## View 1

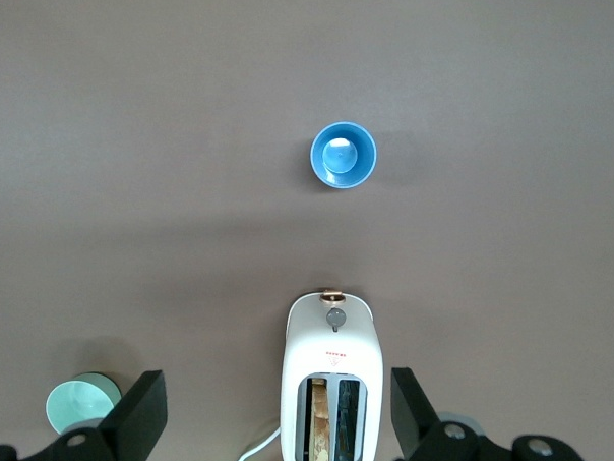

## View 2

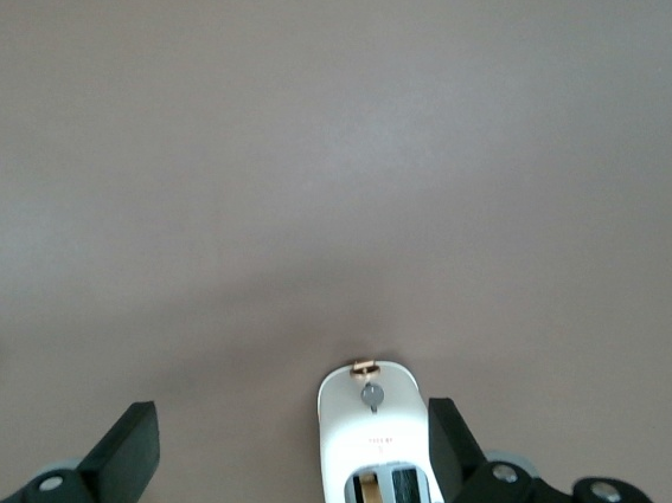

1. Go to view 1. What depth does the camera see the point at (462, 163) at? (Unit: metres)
0.591
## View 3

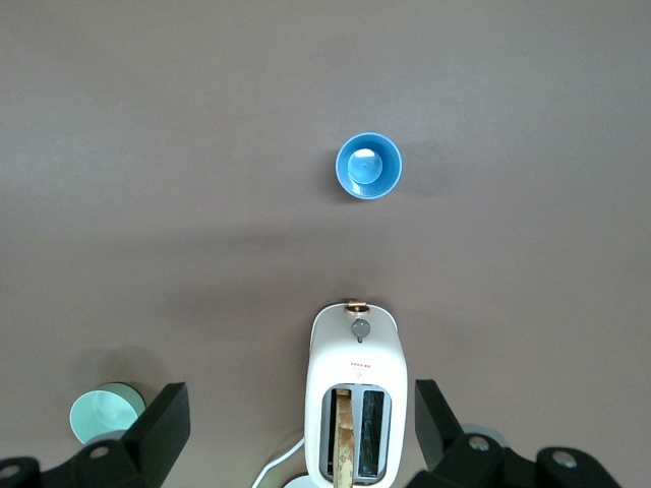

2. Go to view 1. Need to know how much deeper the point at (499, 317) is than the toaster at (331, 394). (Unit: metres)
0.122
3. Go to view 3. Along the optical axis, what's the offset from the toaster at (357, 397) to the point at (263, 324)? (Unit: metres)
0.146
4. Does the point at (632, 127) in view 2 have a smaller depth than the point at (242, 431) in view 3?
yes
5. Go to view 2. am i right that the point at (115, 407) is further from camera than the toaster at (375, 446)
yes
